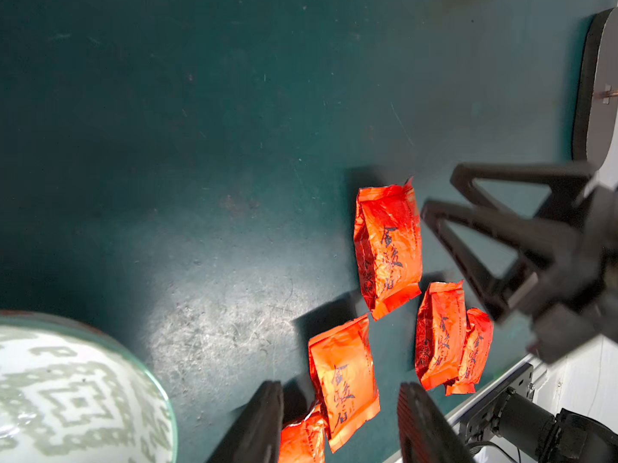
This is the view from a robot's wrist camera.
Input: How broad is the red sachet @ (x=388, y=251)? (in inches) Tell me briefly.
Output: The width of the red sachet @ (x=388, y=251) is 2.0 in.
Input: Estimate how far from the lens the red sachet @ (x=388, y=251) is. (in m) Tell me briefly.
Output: From the viewpoint of this photo, the red sachet @ (x=388, y=251) is 0.201 m away.
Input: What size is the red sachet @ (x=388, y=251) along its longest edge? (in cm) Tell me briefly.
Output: The estimated length of the red sachet @ (x=388, y=251) is 9.2 cm.
